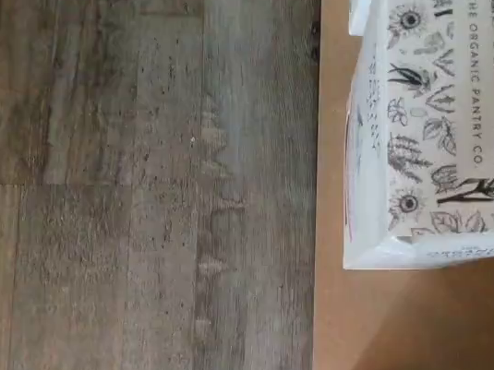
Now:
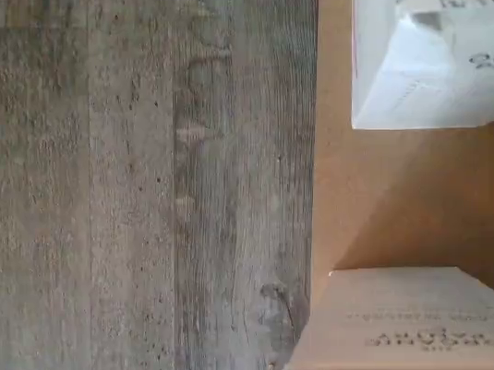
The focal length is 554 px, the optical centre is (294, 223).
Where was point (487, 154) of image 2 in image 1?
[444, 290]
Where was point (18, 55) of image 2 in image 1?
[73, 206]
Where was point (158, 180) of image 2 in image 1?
[181, 305]
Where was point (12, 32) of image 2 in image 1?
[69, 188]
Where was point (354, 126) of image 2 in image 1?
[344, 267]
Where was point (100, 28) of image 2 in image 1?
[142, 185]
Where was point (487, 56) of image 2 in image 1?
[437, 253]
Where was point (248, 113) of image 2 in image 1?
[257, 251]
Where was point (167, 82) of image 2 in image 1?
[193, 227]
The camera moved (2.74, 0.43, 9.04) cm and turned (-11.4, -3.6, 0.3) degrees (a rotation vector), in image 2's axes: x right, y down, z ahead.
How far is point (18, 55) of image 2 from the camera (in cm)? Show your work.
Same point in image 1: (73, 206)
Lens distortion: small
Corrected for the turn = (73, 206) rotated by (11.4, 3.6, -0.3) degrees = (107, 96)
Disparity in x = 107 - 18 = 89 px
Pixels from centre = 107 - 294 = -187 px
Depth = (focal length * move right - pixels from centre * move ahead) / disparity = (554 * 2.74 - (-187) * 9.04) / 89 = (1517.96 - (-1690.48)) / 89 = 3208.44 / 89 = 36.0 cm
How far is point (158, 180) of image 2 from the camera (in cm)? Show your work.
Same point in image 1: (181, 305)
Lens distortion: small
Corrected for the turn = (181, 305) rotated by (11.4, 3.6, -0.3) degrees = (218, 194)
Disparity in x = 218 - 158 = 60 px
Pixels from centre = 218 - 294 = -76 px
Depth = (focal length * move right - pixels from centre * move ahead) / disparity = (554 * 2.74 - (-76) * 9.04) / 60 = (1517.96 - (-687.04)) / 60 = 2205 / 60 = 36.8 cm
